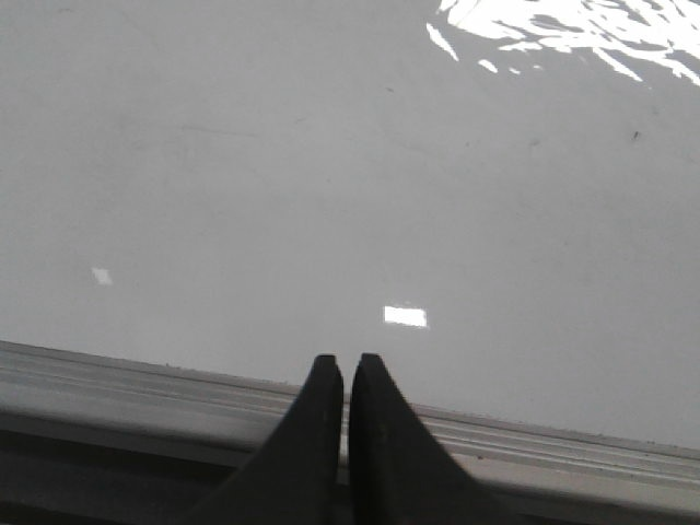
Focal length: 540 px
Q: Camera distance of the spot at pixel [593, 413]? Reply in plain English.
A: Depth: 6.0 in.
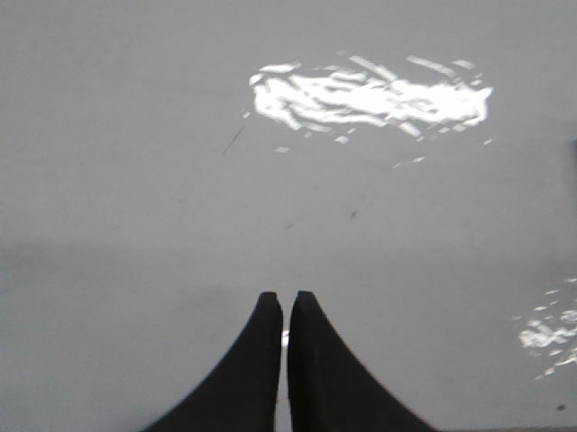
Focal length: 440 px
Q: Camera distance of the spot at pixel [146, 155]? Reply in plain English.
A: Depth: 7.7 in.
